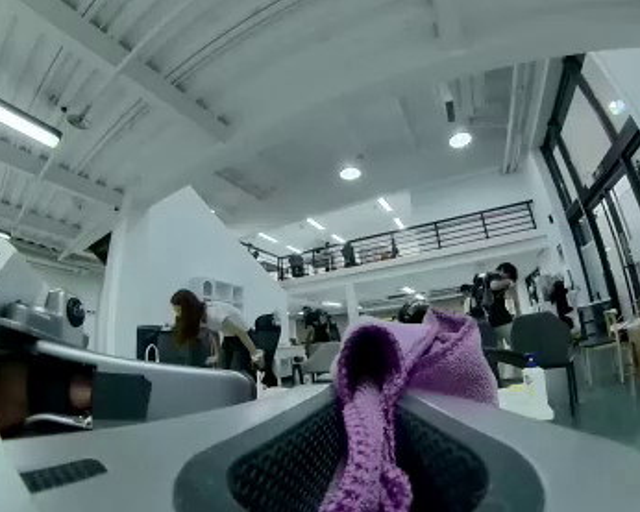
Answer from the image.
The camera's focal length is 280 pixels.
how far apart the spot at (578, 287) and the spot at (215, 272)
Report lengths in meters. 6.65
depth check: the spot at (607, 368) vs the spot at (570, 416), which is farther spot at (607, 368)
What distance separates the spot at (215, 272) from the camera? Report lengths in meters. 4.68
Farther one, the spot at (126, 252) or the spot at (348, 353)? spot at (126, 252)
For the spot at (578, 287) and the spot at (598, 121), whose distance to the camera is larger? spot at (578, 287)
